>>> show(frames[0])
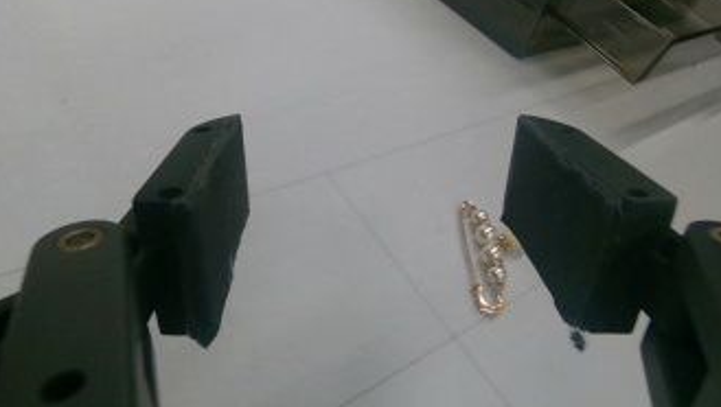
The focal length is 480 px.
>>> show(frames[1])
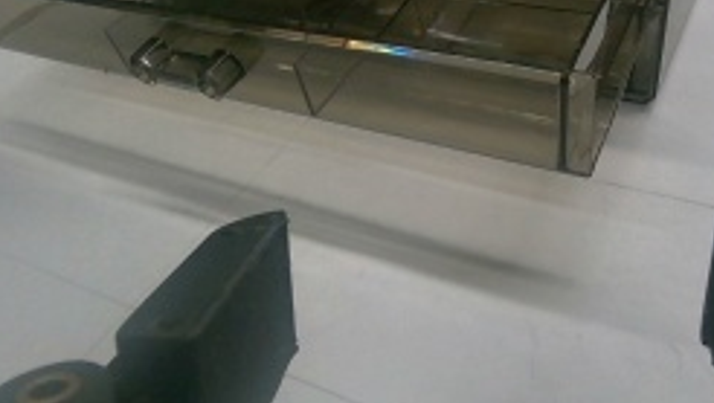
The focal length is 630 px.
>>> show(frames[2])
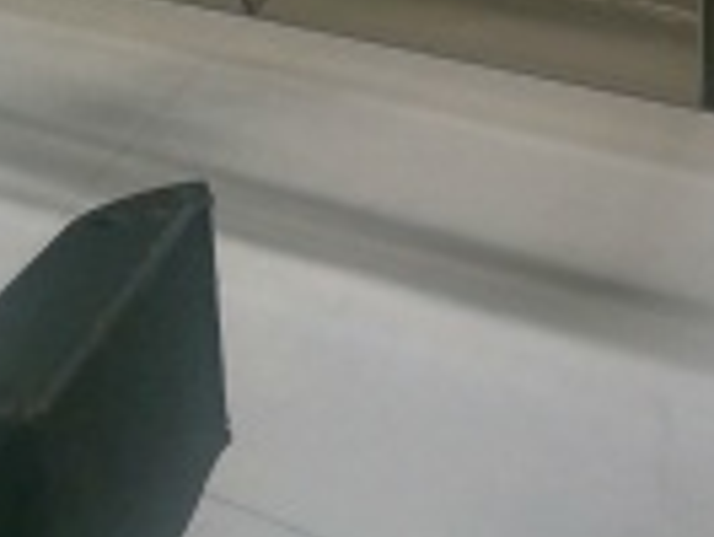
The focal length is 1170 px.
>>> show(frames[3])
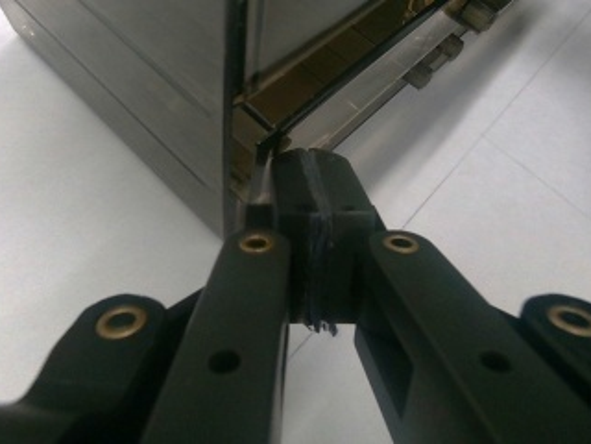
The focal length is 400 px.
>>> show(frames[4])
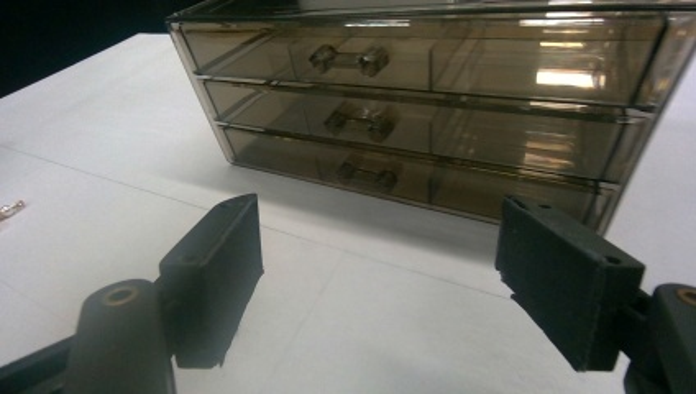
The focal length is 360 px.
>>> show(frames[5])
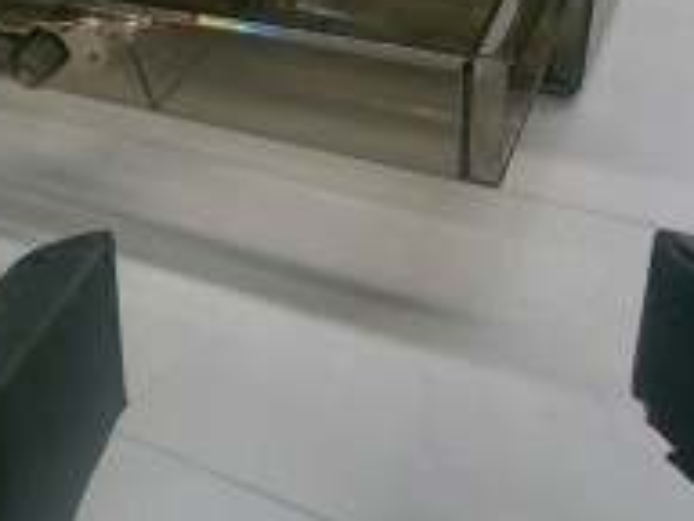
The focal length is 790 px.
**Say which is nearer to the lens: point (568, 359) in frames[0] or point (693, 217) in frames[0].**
point (568, 359) in frames[0]

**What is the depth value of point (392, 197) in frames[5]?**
0.197 m

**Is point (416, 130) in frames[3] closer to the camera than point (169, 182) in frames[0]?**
no

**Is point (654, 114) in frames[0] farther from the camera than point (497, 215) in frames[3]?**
yes

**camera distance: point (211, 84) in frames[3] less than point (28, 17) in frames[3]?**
yes

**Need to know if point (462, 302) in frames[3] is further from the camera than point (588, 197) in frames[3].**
no

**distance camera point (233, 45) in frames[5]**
0.153 m

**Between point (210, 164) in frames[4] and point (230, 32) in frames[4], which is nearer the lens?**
point (230, 32) in frames[4]

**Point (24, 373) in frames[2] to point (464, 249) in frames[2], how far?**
0.117 m

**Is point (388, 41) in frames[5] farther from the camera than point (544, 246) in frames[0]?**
yes

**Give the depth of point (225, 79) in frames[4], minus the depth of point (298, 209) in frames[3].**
0.123 m

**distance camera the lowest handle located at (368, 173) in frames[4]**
0.202 m

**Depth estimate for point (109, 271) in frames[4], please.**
0.205 m

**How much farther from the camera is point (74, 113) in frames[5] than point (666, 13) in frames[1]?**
0.048 m

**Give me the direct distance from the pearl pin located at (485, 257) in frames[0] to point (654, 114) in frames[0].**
0.201 m

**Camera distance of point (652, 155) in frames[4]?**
0.205 m

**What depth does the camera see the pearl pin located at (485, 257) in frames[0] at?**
0.203 m

